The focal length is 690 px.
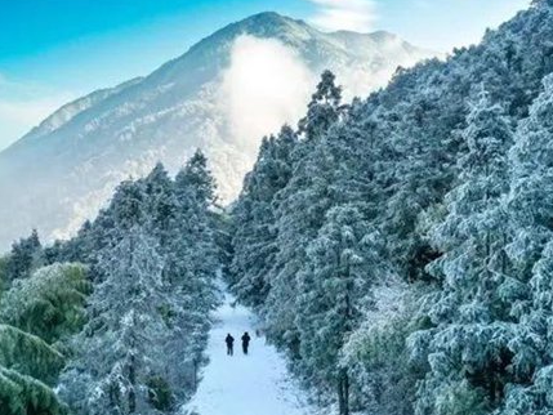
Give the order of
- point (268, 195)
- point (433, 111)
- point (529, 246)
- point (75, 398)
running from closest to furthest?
1. point (529, 246)
2. point (75, 398)
3. point (433, 111)
4. point (268, 195)

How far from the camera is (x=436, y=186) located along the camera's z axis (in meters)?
28.0

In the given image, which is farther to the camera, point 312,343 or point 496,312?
point 312,343

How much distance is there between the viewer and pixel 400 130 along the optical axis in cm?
4361

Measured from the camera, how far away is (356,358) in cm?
2082

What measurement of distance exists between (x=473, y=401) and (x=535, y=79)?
3782 cm

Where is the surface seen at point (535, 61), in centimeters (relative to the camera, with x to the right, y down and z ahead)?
(1920, -1084, 5088)

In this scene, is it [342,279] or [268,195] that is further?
[268,195]

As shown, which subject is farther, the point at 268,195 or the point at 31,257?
the point at 31,257

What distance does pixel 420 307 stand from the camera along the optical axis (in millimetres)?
16232

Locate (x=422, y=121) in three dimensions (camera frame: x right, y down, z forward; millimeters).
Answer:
(8301, -4887, 39142)

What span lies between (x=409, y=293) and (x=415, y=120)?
849 inches

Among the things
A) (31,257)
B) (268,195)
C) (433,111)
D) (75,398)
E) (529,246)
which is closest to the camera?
(529,246)

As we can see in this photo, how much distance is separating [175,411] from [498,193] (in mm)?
21222

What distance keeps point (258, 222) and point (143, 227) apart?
22768 mm

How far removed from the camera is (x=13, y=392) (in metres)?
9.50

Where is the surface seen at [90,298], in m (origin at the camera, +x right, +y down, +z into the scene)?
(-6.42, 3.14, 23.79)

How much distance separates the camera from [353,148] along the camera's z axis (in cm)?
2849

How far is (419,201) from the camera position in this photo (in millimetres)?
27272

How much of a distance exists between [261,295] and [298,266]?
68.0 ft

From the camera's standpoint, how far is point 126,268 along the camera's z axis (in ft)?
77.5

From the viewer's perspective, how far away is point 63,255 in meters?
70.4

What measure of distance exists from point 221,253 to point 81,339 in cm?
4939
